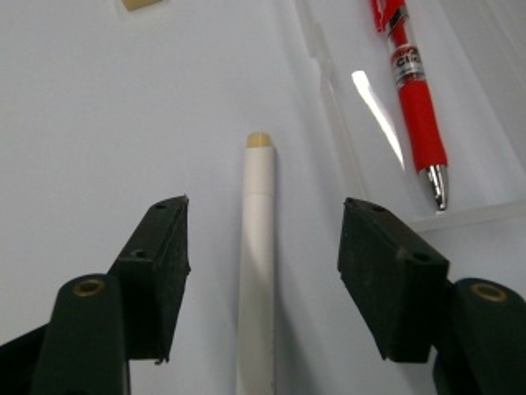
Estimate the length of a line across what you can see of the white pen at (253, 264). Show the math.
Real size ≈ 1.2 cm
Opposite edges: (240, 264), (273, 264)
Apparent size = 273 - 240 = 33 px
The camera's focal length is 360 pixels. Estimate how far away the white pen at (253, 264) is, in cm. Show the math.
Distance from the camera = focal length × real size / apparent size = 360 × 1.2 / 33 = 13.1 cm
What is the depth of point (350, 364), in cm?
12.3
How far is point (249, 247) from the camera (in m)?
0.134
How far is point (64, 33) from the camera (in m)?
0.207
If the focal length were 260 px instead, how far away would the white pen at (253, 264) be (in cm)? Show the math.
Distance from the camera = focal length × real size / apparent size = 260 × 1.2 / 33 = 9.5 cm
